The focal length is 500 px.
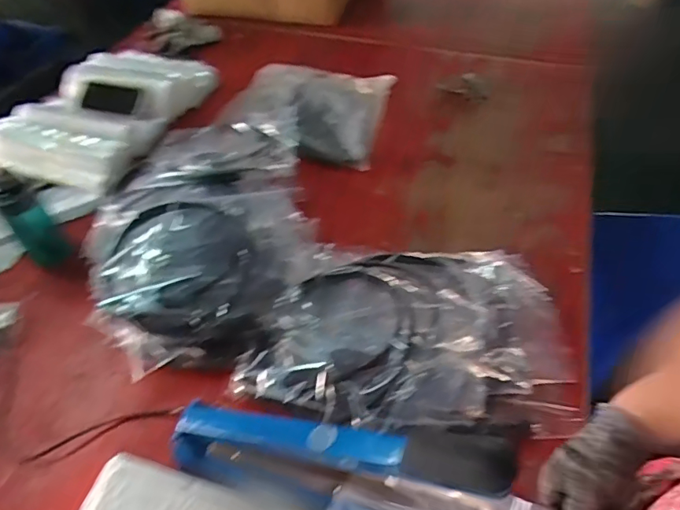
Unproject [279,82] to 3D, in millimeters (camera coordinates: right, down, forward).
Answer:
(-137, -389, 1122)

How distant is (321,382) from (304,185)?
0.390m

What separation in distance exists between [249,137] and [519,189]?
54.1cm

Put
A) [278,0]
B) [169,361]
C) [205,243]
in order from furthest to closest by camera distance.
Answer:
1. [278,0]
2. [205,243]
3. [169,361]

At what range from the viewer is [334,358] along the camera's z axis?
0.654 metres

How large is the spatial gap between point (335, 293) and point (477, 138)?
47.3cm

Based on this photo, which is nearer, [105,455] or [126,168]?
[105,455]

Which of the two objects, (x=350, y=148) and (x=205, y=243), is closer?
(x=205, y=243)

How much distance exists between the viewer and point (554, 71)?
113.8 centimetres

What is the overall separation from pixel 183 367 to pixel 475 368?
1.302ft

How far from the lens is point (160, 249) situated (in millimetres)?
754

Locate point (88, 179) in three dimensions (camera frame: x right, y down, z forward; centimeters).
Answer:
(-47.8, -14.3, 94.7)

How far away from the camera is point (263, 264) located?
0.756 metres

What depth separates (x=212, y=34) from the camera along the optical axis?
1.379 metres

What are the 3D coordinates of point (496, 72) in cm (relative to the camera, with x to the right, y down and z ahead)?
(35.5, -41.4, 113.2)

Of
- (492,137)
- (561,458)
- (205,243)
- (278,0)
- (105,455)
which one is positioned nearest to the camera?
(561,458)

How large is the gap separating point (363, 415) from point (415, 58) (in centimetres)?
85.5

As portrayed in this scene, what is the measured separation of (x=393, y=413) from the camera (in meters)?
0.618

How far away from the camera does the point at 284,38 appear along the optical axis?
4.351 ft

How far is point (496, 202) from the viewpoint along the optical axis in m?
0.884

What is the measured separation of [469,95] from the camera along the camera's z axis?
1.092 metres

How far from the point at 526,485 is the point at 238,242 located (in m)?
0.520

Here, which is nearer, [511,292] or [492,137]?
[511,292]
